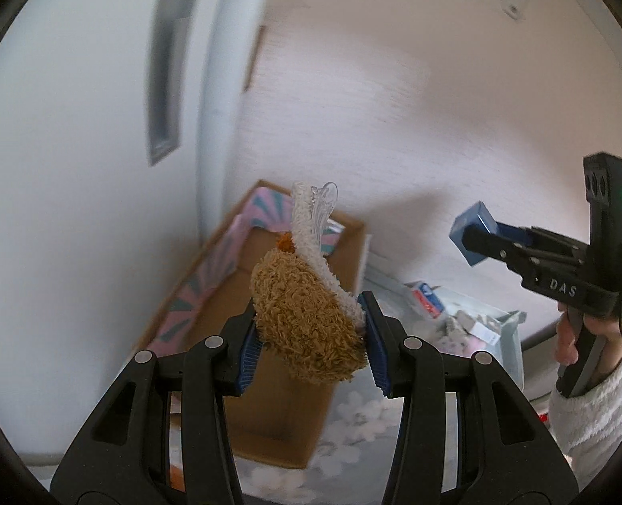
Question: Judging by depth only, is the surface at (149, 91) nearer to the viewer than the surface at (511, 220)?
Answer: Yes

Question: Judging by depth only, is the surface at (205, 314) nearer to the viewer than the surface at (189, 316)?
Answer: No

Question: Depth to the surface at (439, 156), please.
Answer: It's 26.4 cm away.

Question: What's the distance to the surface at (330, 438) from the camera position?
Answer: That's 27.1 cm.

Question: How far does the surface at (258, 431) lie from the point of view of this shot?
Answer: 24.9 cm, roughly.

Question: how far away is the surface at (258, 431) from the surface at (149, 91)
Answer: My estimate is 39.8 cm.

